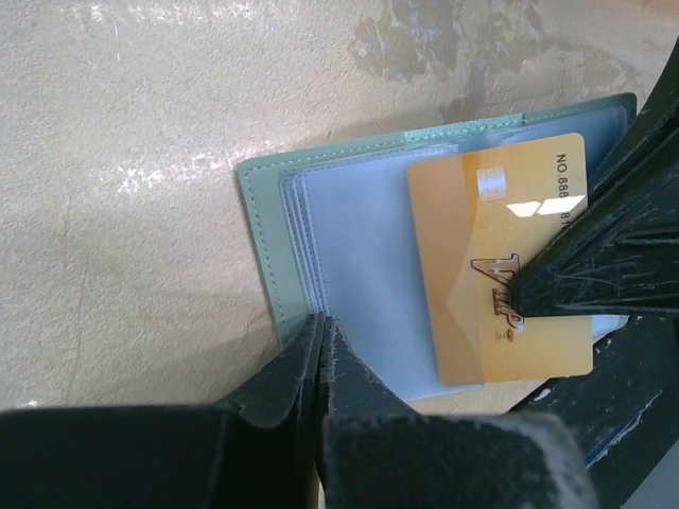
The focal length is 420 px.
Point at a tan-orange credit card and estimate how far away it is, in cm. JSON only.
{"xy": [491, 206], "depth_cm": 13.6}
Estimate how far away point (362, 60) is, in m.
0.160
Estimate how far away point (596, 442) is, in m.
0.257
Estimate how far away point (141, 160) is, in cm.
12.2
